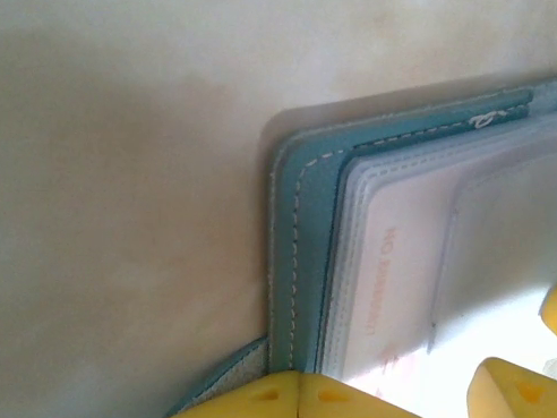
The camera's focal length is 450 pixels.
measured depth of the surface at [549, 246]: 0.12 m.
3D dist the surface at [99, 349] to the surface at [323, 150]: 0.04 m.
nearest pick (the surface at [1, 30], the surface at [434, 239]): The surface at [1, 30].
